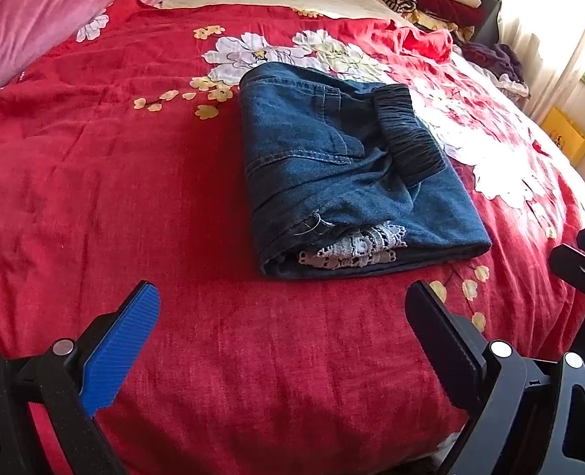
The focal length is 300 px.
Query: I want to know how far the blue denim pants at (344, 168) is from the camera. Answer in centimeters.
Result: 17 centimeters.
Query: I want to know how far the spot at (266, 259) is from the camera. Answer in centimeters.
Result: 16 centimeters.
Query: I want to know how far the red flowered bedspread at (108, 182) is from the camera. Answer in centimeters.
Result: 20 centimeters.
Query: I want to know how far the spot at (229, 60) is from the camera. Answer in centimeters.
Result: 33 centimeters.
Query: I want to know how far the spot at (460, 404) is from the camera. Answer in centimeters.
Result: 7 centimeters.
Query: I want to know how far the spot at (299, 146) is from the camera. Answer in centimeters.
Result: 18 centimeters.
